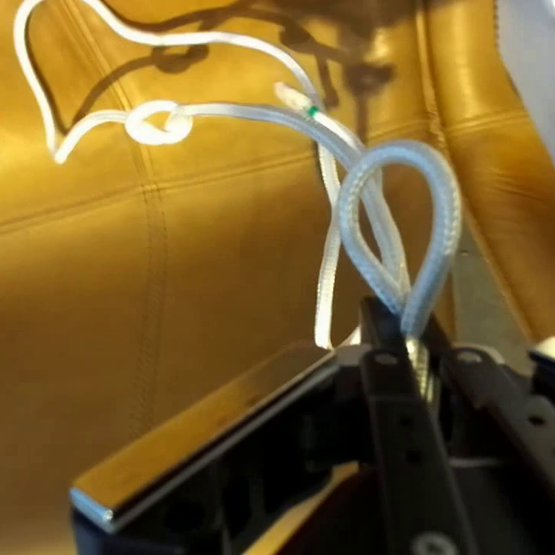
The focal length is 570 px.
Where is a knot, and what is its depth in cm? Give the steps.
Location: (145, 133)
Edges: (156, 100), (160, 144)
Size in pixels = sqrt((160 - 156)^2 + (144 - 100)^2) = 44 px
Physical size ≈ 3.1 cm
Depth = focal length * physical size / size in pixels = 570 * 3.1 / 44 = 40.2 cm
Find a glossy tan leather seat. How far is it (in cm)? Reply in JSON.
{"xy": [107, 272], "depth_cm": 40.2}
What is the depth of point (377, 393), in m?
0.105
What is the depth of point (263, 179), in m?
0.401
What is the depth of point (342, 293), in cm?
35.3
